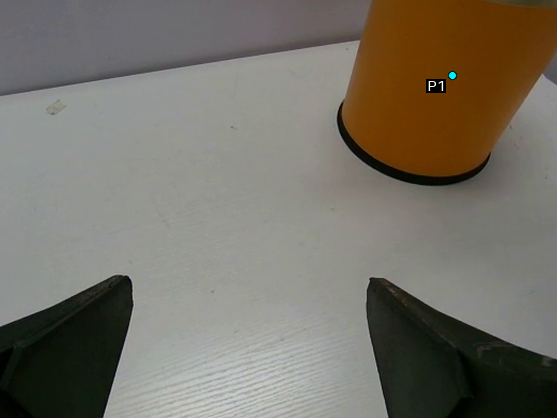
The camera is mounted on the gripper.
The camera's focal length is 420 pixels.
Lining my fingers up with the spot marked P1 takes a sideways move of 208 millimeters right.
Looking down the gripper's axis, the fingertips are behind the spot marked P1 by 340 millimeters.
